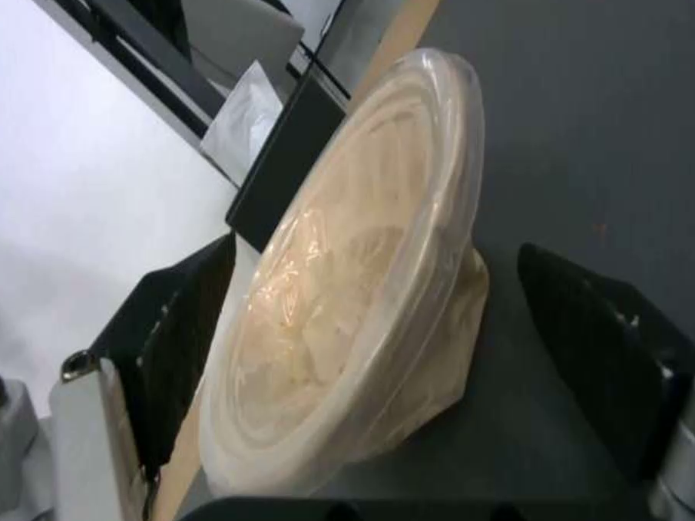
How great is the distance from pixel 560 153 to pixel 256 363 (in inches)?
6.54

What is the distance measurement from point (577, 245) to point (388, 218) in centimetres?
8.0

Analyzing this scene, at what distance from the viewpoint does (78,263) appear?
58.0 cm

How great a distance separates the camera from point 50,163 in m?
0.558

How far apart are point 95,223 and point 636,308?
0.680 meters

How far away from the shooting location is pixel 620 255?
0.124 m

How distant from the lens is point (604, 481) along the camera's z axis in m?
0.100

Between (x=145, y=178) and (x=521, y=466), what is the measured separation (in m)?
0.625

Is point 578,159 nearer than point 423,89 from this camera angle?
No

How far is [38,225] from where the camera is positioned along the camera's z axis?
0.561 meters

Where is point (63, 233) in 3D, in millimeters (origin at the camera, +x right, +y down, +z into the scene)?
(-440, -31, 571)

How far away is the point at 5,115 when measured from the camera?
0.538 meters

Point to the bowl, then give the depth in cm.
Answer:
(347, 300), 19.2 cm

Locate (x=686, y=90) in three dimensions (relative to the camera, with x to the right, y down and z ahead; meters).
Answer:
(0.119, -0.045, 0.130)

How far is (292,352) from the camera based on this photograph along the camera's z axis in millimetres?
201

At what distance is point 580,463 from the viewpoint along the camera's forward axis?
107 mm

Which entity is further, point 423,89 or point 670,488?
point 423,89

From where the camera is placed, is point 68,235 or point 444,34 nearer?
point 444,34
